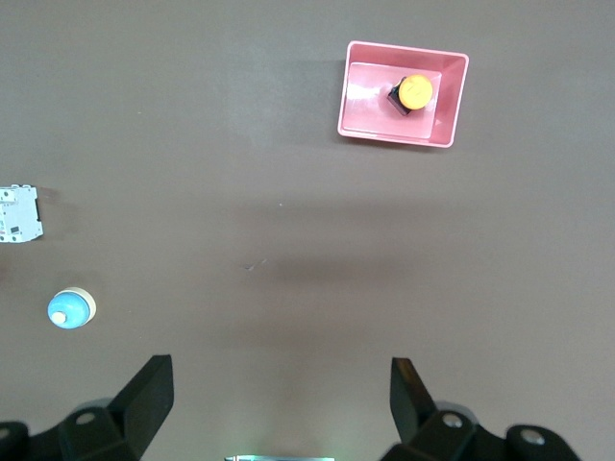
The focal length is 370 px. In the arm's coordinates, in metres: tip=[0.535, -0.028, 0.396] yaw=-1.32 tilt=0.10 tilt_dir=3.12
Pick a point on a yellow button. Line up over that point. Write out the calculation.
Yellow button: at (415, 88)
Where the gripper would land: (307, 214)
Offset right in the picture ≈ 0.131 m
Offset up in the picture ≈ 0.164 m
Picture right, in the arm's axes = (cos(yaw), sin(yaw)) = (cos(-1.32), sin(-1.32)) = (0.248, -0.969)
Picture up, in the arm's axes = (-sin(yaw), cos(yaw)) = (0.969, 0.248)
Move = offset right * picture right + offset up * picture up = 0.131 * (0.248, -0.969) + 0.164 * (0.969, 0.248) = (0.191, -0.086) m
Goal = tip + move = (0.535, -0.028) + (0.191, -0.086) = (0.726, -0.114) m
Distance to move = sqrt(0.191^2 + (-0.086)^2) = 0.209 m
Lined up before the move (within 0.02 m)? 0.209 >= 0.02, so no
